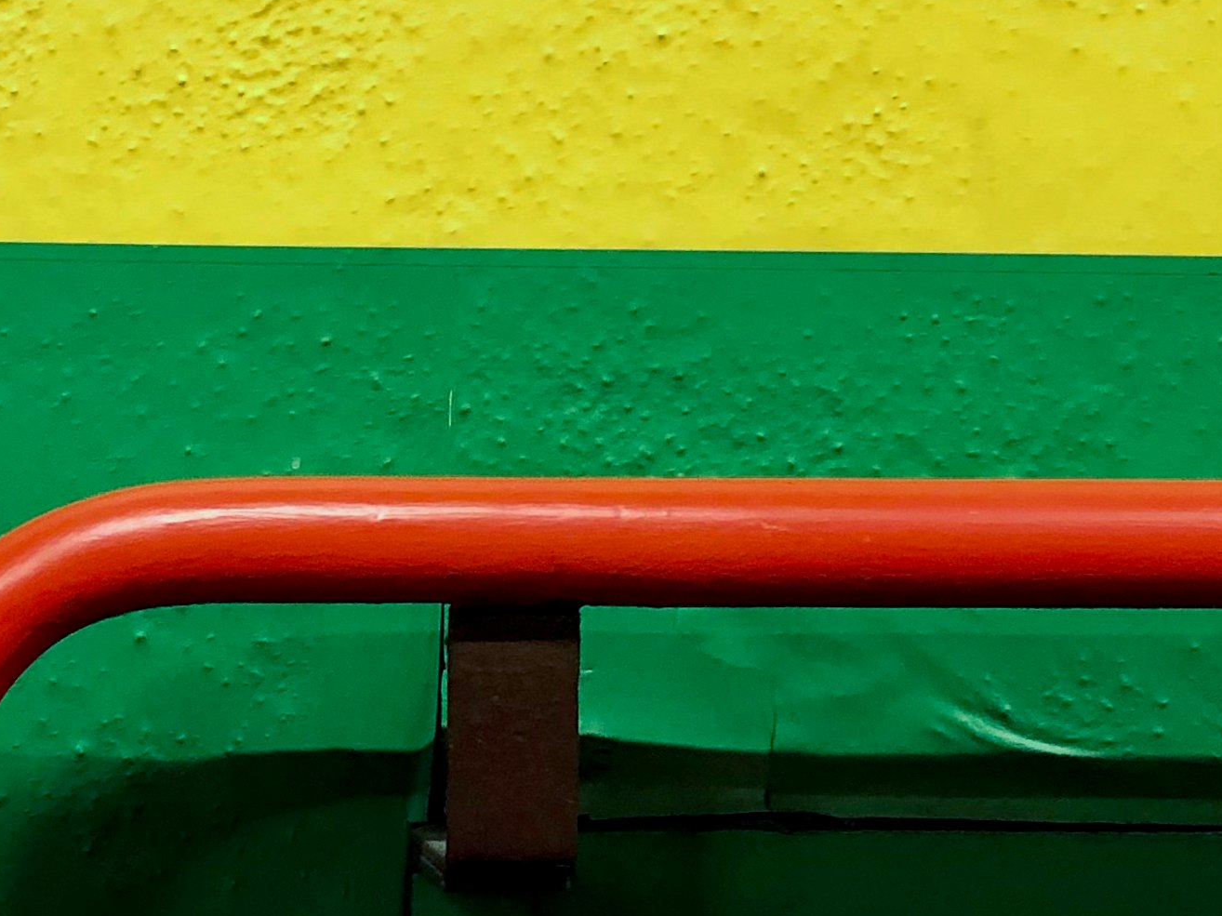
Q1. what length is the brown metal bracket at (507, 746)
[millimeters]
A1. 89 mm

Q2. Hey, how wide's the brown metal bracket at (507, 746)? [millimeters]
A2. 44 mm

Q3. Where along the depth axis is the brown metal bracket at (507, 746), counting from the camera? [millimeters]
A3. 950 mm

